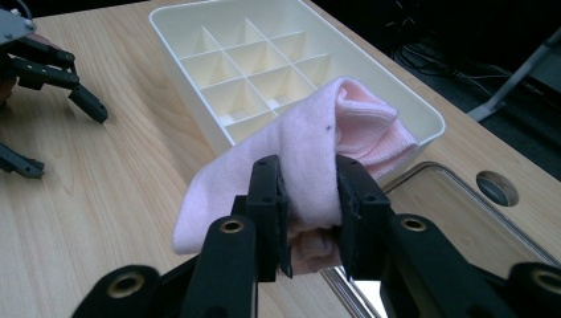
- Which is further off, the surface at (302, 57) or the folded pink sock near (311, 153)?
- the surface at (302, 57)
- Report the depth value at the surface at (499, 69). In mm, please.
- 1692 millimetres
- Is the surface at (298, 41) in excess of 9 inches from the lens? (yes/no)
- yes
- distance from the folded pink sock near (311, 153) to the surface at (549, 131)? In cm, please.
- 196.3 centimetres
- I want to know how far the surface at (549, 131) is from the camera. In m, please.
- 1.476 metres
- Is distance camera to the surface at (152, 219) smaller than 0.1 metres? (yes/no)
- no
